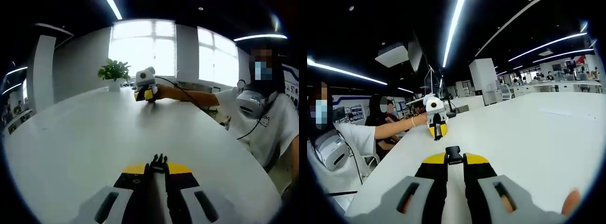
**Could you estimate how far the black buckle at [454, 153] is from the camera?**
The depth is 12 cm.

**Could you estimate how far the spot at [498, 99] is from the camera?**
The depth is 369 cm.

**Could you estimate how far the spot at [527, 91] is from the camera?**
The depth is 213 cm.

**Could you estimate how far the spot at [447, 50] is from the camera?**
The depth is 308 cm.

